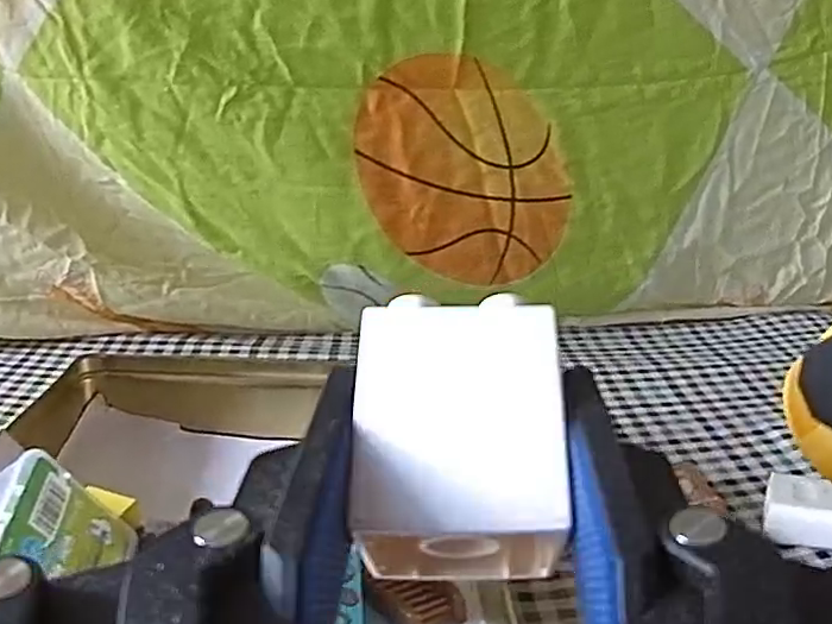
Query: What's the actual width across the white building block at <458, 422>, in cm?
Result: 3.0 cm.
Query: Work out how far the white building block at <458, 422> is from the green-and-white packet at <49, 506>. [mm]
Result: 165 mm.
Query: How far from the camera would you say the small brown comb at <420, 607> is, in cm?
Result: 22.3 cm.
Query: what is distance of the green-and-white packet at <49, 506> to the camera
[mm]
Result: 187 mm.
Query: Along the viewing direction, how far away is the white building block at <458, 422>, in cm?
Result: 10.2 cm.
